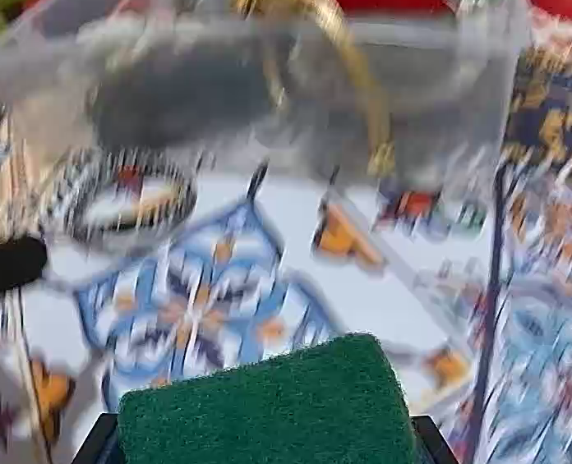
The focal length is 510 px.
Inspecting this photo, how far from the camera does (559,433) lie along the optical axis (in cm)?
13.2

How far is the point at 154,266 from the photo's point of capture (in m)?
0.206

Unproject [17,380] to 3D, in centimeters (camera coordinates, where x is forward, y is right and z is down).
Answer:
(18.0, -11.0, 5.8)

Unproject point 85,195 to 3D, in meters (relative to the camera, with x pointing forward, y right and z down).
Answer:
(0.249, -0.103, -0.021)

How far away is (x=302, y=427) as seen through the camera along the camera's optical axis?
9.4 cm

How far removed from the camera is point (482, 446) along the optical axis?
0.442 ft

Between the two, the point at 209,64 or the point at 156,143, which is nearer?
the point at 209,64

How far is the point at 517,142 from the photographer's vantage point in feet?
0.711

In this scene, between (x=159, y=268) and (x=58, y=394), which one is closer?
(x=58, y=394)

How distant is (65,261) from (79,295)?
2.5 cm

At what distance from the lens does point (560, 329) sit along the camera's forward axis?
155mm

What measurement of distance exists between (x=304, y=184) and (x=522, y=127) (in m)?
0.110

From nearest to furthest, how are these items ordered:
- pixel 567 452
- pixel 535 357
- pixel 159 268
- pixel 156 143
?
pixel 567 452
pixel 535 357
pixel 159 268
pixel 156 143

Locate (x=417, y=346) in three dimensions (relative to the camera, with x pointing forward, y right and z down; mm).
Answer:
(161, 44, 37)

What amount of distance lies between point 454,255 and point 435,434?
9.6 cm

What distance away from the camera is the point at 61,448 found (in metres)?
0.157

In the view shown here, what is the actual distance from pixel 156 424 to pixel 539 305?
13.4 cm

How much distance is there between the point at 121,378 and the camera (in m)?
0.173

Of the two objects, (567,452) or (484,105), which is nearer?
(567,452)

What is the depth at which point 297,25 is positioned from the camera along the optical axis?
166 mm

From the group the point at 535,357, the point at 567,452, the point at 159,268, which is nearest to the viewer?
the point at 567,452

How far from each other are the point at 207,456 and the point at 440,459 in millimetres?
47

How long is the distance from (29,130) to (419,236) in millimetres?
222
